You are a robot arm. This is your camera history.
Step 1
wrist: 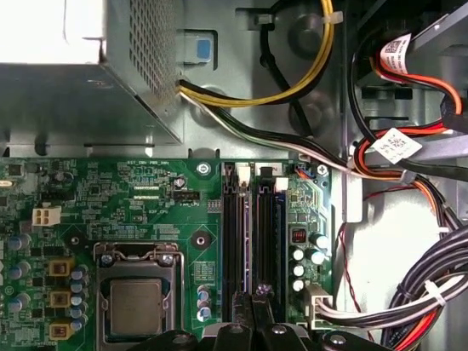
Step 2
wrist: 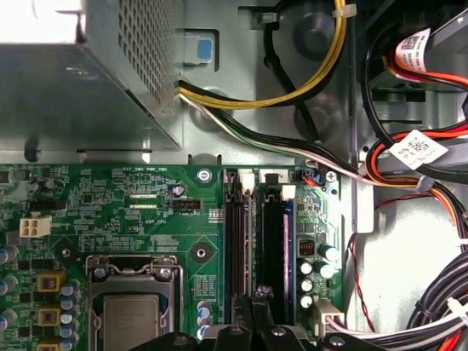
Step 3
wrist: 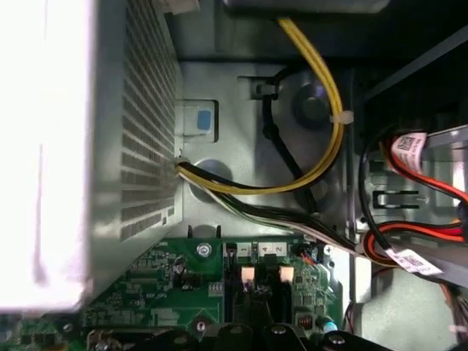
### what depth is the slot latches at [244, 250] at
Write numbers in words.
one hundred ninety-five millimetres

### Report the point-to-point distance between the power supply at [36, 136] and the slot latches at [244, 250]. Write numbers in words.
one hundred fifty-four millimetres

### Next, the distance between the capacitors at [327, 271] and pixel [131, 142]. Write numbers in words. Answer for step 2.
one hundred twenty-four millimetres

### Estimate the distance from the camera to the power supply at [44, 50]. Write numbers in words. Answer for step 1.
sixty-three millimetres

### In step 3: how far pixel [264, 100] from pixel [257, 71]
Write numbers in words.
twenty millimetres

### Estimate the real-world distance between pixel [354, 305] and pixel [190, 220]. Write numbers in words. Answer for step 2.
one hundred eleven millimetres

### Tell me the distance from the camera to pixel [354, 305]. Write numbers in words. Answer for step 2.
two hundred three millimetres

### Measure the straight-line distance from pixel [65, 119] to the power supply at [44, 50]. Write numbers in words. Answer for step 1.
sixty-seven millimetres

